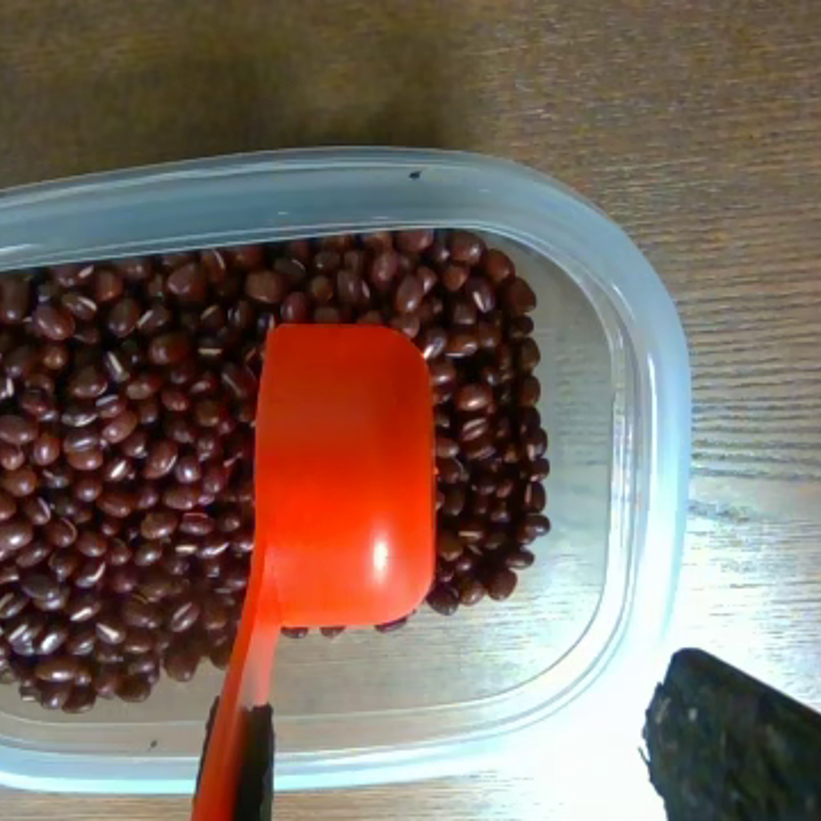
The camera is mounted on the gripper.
* **fingertips to the scoop at 343,562 along approach axis (centimeters):** 3.2
* **lateral move to align with the scoop at 343,562 (centimeters; positive means right):** 0.6
